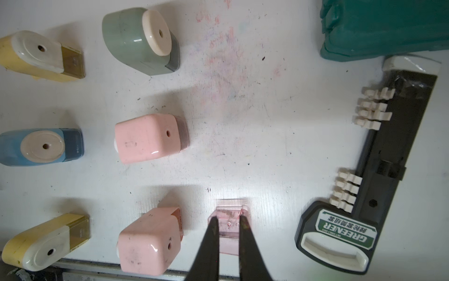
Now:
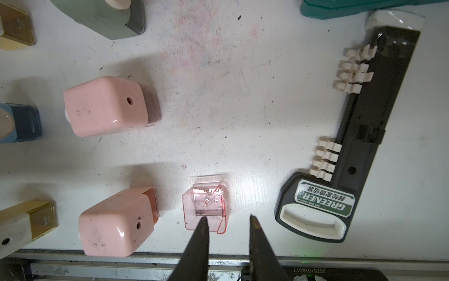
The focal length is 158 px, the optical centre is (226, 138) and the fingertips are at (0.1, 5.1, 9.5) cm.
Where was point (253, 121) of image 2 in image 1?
[275, 150]
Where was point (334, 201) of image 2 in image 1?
[356, 232]
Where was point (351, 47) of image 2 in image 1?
[369, 87]
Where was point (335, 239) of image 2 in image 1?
[357, 271]
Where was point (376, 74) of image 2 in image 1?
[395, 113]
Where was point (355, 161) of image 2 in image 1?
[376, 194]
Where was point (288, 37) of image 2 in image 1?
[308, 76]
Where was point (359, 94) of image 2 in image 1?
[378, 130]
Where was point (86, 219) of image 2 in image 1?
[125, 238]
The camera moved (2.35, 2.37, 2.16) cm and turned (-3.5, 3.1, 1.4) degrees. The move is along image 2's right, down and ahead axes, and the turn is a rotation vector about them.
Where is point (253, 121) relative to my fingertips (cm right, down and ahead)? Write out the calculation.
Same point in image 1: (275, 150)
Lens distortion: small, but non-square pixels can throw off triangulation
Depth by eye ≈ 22.7 cm
Right of the camera ≈ 4.0 cm
Down from the camera ≈ -2.3 cm
From the fingertips = (right, down, depth) - fingertips = (4.0, -2.3, 22.7) - (0.1, 5.1, 9.5) = (3.9, -7.4, 13.2) cm
Would the fingertips close on that exact spot? no
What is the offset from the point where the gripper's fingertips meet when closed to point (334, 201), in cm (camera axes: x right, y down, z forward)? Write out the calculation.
Same point in image 1: (356, 232)
Lens distortion: small, but non-square pixels can throw off triangulation
Depth by eye ≈ 20.2 cm
Right of the camera ≈ 14.0 cm
Down from the camera ≈ 7.5 cm
From the fingertips = (right, down, depth) - fingertips = (14.0, 7.5, 20.2) - (0.1, 5.1, 9.5) = (13.9, 2.4, 10.7) cm
Would the fingertips close on that exact spot? no
